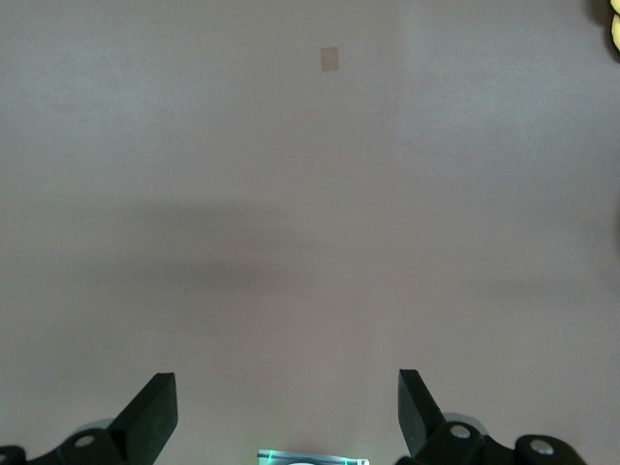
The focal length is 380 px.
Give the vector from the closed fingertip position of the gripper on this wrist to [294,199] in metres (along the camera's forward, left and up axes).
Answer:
(0.377, 0.017, 0.116)

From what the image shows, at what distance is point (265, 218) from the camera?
55.2cm

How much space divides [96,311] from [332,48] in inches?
21.40

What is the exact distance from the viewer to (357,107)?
19.95 inches

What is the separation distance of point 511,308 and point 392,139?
30.8cm

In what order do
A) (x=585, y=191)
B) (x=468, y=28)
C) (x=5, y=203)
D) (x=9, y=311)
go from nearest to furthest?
(x=468, y=28)
(x=585, y=191)
(x=5, y=203)
(x=9, y=311)

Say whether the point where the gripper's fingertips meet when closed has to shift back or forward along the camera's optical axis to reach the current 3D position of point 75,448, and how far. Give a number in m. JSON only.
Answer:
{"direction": "back", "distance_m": 0.064}

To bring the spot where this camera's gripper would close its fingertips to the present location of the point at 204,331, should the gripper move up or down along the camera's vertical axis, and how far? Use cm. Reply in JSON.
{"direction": "down", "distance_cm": 9.1}

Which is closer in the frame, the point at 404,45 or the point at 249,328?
the point at 404,45

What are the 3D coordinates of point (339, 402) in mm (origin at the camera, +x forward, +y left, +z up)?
(618, -44, -274)

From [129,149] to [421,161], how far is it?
0.419 m

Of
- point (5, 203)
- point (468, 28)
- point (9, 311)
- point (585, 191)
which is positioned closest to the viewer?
point (468, 28)

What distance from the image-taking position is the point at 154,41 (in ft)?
1.663

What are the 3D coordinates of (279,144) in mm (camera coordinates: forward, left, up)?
(526, 47, 129)

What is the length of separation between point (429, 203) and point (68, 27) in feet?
1.824

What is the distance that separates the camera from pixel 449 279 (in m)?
0.555

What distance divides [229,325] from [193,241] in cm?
14.5

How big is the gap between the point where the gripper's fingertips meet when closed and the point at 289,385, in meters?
0.489

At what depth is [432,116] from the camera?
0.503 m

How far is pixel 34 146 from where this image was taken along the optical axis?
1.814 ft

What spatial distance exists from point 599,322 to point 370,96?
0.474 m

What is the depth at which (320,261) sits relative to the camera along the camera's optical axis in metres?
0.561

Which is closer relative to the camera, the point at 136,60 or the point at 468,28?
the point at 468,28

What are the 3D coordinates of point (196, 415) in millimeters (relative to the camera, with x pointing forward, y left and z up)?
(644, 202, -308)

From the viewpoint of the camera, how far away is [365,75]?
19.57 inches

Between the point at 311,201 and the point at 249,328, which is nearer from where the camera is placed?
the point at 311,201

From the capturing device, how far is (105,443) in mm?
103
